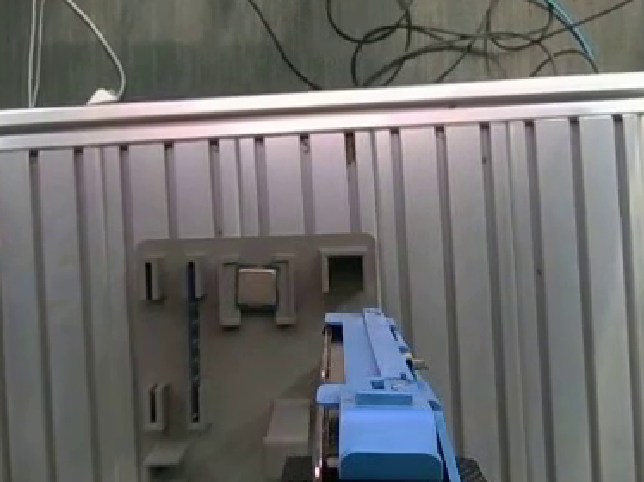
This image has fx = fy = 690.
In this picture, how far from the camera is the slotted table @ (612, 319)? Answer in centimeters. about 60.3 centimeters
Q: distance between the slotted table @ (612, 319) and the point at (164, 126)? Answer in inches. about 17.0 inches
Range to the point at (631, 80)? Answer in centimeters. about 59.9 centimeters
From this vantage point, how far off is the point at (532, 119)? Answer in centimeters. about 60.2 centimeters
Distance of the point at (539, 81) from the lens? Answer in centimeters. about 60.0 centimeters
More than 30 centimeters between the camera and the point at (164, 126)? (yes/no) yes
